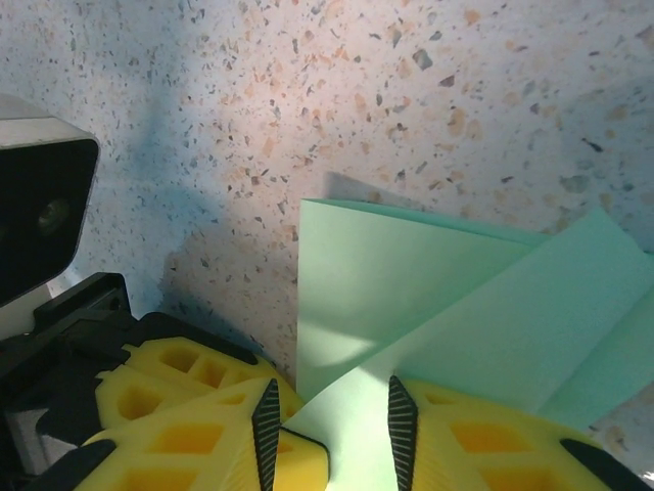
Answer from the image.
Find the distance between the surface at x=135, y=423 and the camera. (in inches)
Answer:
approx. 2.7 inches
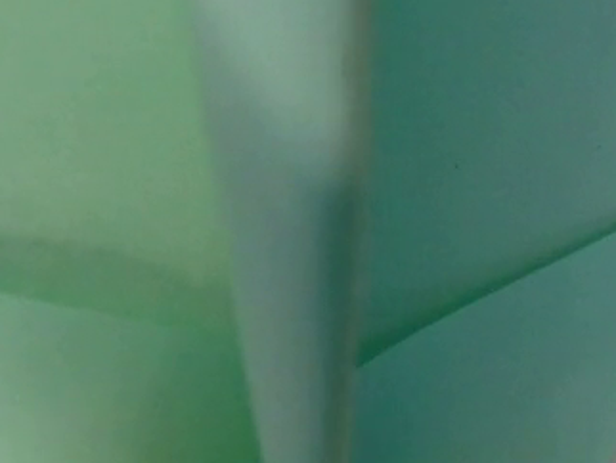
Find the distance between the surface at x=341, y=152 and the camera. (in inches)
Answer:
approx. 3.1 inches
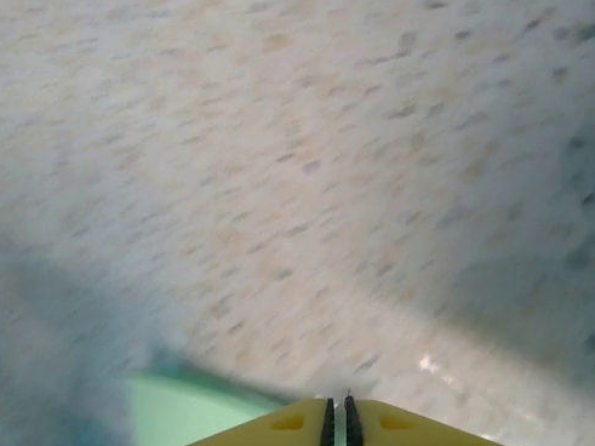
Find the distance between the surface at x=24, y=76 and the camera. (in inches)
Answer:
approx. 7.8 inches
